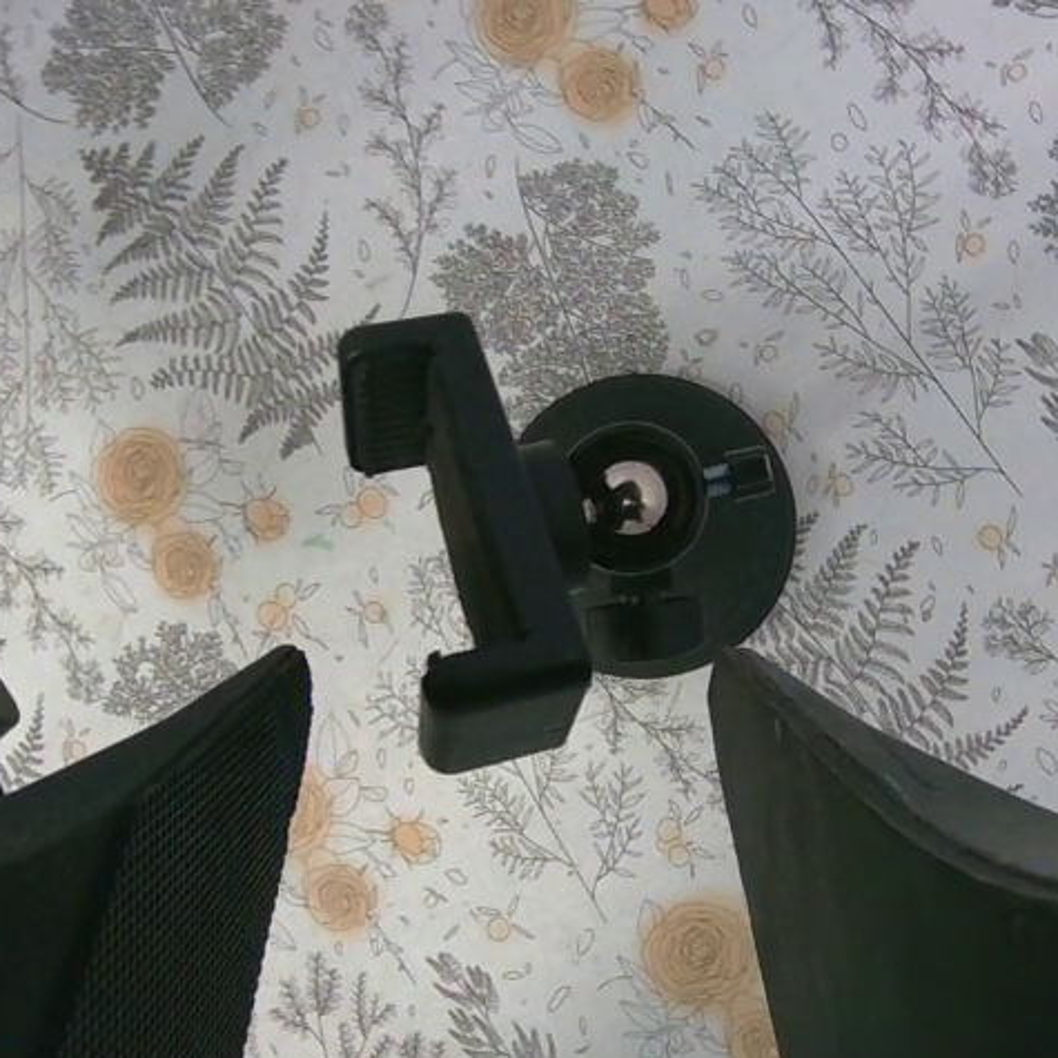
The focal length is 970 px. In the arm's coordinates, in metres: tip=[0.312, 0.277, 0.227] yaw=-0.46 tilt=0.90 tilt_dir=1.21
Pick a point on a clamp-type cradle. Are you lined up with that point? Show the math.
Clamp-type cradle: at (466, 524)
Going straight down, the gripper lands at: (511, 663)
Offset right in the image ≈ -0.008 m
Offset up in the image ≈ 0.022 m
Image right, in the arm's axes = (cos(yaw), sin(yaw)) = (cos(-0.46), sin(-0.46)) = (0.896, -0.444)
Image up, in the arm's axes = (-sin(yaw), cos(yaw)) = (0.444, 0.896)
Move = offset right × image right + offset up × image up = -0.008 × (0.896, -0.444) + 0.022 × (0.444, 0.896) = (0.003, 0.023) m
Target = tip + move = (0.312, 0.277) + (0.003, 0.023) = (0.315, 0.300) m
Length of the move = √(0.003² + 0.023²) = 0.023 m
Lined up (within 0.02 m)? 0.023 ≥ 0.02, so no
